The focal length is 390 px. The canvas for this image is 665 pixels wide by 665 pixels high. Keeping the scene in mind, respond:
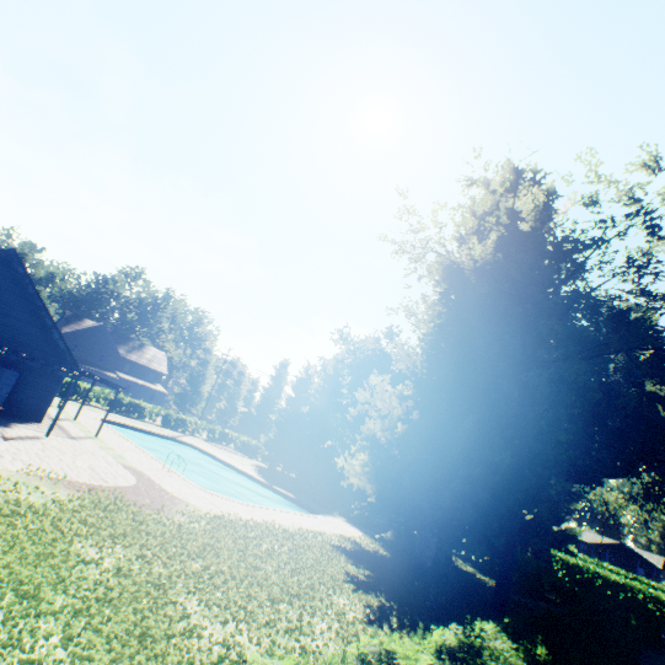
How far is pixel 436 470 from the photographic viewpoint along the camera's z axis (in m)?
19.7

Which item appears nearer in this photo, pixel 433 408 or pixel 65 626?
pixel 65 626

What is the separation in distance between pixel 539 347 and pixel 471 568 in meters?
15.8

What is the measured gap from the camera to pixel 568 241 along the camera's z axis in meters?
15.9

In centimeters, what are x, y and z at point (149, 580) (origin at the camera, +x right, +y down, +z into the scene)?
(-400, 542, 857)

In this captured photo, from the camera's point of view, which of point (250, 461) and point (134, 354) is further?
point (134, 354)

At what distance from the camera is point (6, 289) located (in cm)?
1937

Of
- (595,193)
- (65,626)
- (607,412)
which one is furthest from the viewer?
(607,412)

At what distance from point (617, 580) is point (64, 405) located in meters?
57.4

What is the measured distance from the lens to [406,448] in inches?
763

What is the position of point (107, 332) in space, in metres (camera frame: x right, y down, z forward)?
(-42.54, 0.07, 72.57)

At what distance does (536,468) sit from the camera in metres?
22.2

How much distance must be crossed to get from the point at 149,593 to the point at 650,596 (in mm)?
56465

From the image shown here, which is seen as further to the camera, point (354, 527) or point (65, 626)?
point (354, 527)

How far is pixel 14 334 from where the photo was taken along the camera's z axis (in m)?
19.7

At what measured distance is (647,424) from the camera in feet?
121

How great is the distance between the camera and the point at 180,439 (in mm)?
37963

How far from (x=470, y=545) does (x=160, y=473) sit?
23.2 metres

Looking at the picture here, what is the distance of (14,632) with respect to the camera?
221 inches

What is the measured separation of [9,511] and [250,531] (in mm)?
8327

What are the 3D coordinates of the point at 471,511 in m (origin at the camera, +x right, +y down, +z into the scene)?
(6.85, 8.89, 20.07)

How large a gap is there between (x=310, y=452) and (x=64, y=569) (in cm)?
3353

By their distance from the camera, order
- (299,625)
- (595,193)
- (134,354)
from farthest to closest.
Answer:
(134,354), (595,193), (299,625)
